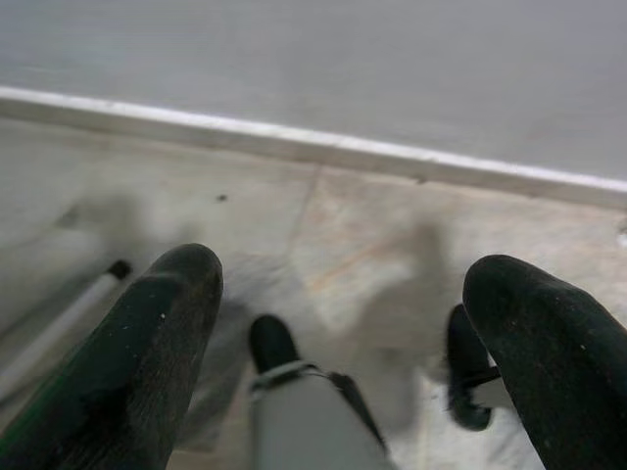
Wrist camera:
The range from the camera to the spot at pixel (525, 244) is 27 inches.
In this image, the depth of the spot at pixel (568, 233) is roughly 28 inches.
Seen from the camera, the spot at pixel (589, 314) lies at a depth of 3 inches.
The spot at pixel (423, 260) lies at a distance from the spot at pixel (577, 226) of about 11 inches.
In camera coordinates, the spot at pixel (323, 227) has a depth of 27 inches.
